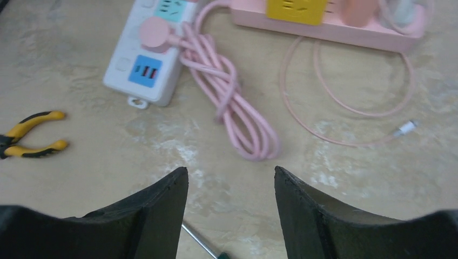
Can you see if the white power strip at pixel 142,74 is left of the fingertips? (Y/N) Y
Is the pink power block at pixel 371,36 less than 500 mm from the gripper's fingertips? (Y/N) Y
